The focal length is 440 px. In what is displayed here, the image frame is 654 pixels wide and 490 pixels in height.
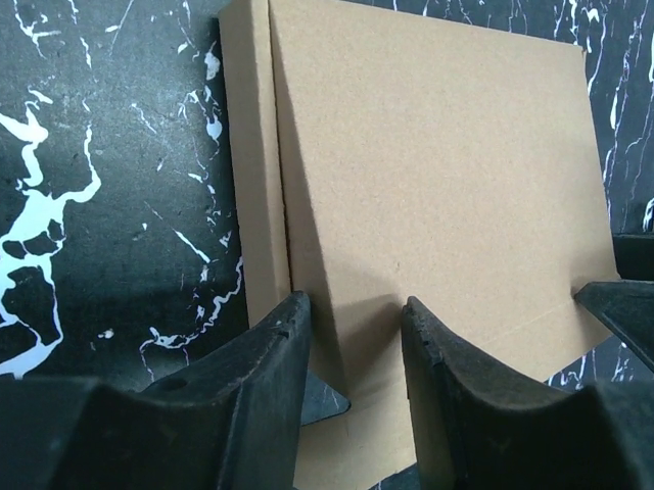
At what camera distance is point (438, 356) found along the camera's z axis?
89mm

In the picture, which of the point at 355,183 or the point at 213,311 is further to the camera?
the point at 213,311

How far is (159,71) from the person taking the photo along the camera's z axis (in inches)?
6.07

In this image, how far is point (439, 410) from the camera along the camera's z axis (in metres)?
0.07

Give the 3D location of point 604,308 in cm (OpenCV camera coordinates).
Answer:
(13.3, 3.1, 20.1)

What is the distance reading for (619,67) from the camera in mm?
324

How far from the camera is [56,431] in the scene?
3.3 centimetres

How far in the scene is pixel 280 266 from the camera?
0.491 ft

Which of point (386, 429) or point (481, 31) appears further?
point (481, 31)

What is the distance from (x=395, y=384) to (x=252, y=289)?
0.06 metres

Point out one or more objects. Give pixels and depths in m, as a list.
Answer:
- box (426, 153): 0.163 m

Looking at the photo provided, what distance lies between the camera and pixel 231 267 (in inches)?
7.03

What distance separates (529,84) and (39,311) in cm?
21.8

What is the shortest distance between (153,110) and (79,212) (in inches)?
1.64

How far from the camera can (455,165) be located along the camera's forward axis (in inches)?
6.73

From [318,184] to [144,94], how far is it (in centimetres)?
6.8

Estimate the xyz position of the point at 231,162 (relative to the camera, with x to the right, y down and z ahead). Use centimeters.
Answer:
(-3.6, -3.1, 17.2)

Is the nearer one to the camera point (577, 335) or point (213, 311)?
point (213, 311)
